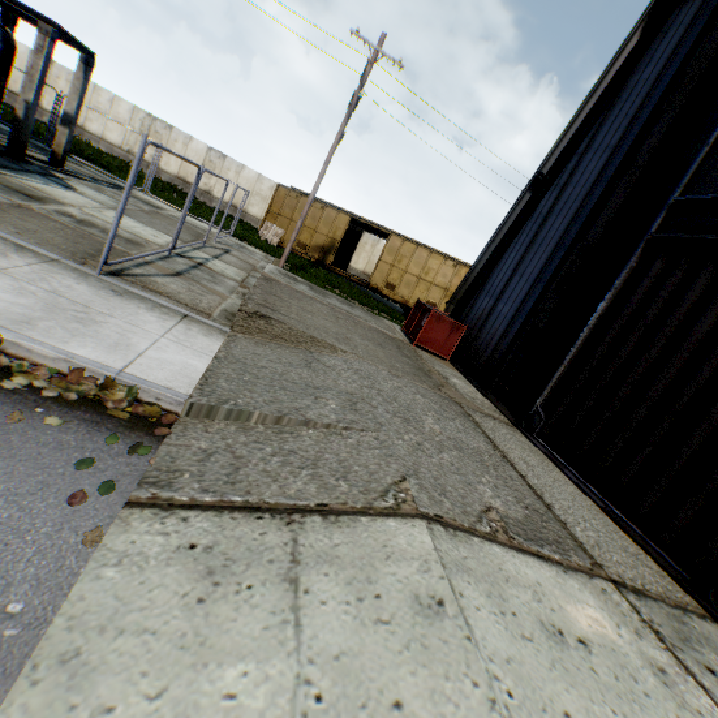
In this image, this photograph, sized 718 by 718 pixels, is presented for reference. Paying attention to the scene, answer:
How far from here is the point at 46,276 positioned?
563 centimetres

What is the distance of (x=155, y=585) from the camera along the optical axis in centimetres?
249

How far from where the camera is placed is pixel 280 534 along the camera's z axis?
120 inches

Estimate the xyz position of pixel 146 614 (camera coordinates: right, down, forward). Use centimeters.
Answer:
(-116, 141, 231)

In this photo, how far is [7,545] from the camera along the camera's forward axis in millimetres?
2451

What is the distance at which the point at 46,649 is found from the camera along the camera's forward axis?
6.78 feet

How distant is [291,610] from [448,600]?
102 cm

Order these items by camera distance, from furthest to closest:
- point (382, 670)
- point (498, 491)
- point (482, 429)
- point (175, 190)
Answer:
point (175, 190) → point (482, 429) → point (498, 491) → point (382, 670)

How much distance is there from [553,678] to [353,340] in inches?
267

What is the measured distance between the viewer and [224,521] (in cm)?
308

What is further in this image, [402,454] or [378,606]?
[402,454]

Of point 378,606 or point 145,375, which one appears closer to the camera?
point 378,606

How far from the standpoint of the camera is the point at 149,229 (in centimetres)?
1177

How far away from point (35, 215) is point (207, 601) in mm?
8511

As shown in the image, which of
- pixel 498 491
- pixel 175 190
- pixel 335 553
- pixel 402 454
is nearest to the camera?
pixel 335 553

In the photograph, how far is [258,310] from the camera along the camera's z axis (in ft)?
23.7

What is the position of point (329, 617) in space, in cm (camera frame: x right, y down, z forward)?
(-17, 153, 246)

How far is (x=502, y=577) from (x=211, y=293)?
24.9 feet

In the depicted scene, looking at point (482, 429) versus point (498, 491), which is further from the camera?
point (482, 429)

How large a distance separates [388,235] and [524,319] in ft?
57.9

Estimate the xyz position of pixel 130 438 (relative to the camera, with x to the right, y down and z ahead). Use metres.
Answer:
(-2.04, 0.72, 3.79)

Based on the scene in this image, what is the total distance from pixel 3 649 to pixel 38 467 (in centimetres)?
135

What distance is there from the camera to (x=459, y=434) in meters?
6.17
